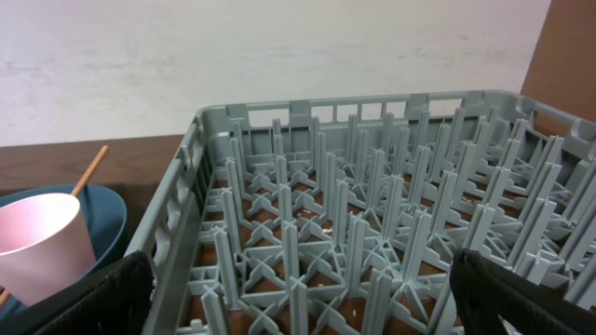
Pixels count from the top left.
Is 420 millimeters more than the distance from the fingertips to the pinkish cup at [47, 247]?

Yep.

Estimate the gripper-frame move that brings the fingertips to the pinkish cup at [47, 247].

Left by 188 millimeters, down by 78 millimeters, forward by 106 millimeters.

